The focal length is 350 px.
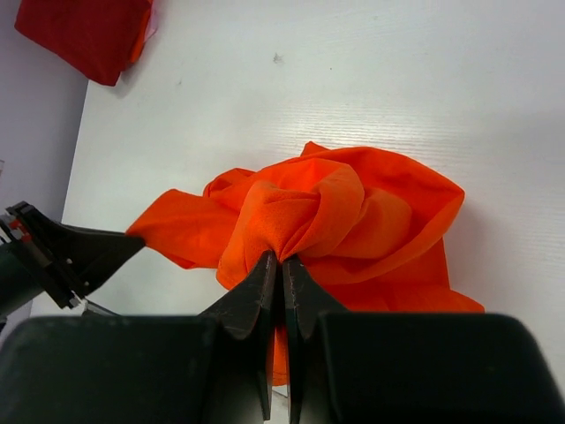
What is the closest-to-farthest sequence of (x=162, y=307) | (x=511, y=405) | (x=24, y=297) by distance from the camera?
1. (x=511, y=405)
2. (x=24, y=297)
3. (x=162, y=307)

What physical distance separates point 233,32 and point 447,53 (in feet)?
1.048

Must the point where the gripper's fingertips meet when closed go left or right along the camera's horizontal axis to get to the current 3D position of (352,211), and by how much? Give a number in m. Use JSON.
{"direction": "right", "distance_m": 0.034}

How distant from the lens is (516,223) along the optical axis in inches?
12.72

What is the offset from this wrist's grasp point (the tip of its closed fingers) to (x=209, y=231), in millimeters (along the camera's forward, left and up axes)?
(255, 81, -4)

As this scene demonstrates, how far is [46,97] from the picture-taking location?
0.704 m

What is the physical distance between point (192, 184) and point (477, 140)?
39.1 cm

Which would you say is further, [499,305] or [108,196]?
[108,196]

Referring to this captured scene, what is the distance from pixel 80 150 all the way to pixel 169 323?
2.668ft

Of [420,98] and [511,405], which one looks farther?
[420,98]

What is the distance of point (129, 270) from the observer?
602mm

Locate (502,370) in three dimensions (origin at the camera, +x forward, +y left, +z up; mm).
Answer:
(30, -20, -14)

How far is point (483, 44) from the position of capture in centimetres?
35.4

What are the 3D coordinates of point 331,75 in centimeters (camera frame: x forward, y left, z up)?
(44.1, -6.6, 17.2)

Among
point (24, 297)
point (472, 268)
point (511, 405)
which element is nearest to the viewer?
point (511, 405)

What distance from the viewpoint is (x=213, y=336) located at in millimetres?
37

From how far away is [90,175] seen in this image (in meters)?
0.695

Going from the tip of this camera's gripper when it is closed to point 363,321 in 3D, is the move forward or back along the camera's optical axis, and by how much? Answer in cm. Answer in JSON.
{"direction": "back", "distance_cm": 11.5}

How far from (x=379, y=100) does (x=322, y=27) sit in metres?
0.136

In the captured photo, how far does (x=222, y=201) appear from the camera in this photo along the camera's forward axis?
0.439 metres

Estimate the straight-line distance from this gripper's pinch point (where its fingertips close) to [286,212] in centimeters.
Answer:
2.0

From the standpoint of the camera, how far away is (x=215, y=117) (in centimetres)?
53.4

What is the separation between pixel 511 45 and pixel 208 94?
1.312ft

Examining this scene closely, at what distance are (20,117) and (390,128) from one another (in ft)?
2.287

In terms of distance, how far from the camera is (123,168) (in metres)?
0.642

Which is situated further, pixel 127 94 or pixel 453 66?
pixel 127 94

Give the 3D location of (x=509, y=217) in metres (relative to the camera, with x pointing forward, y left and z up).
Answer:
(0.326, -0.219, -0.007)
